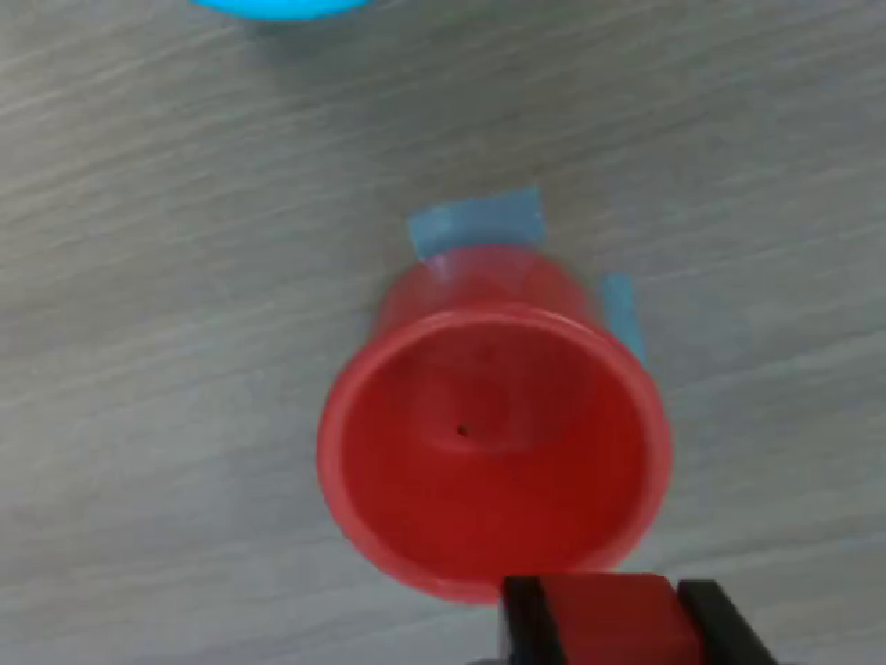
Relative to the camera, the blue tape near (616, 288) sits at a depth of 28.5 cm.
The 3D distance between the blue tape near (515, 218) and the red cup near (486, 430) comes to 7.6 cm.
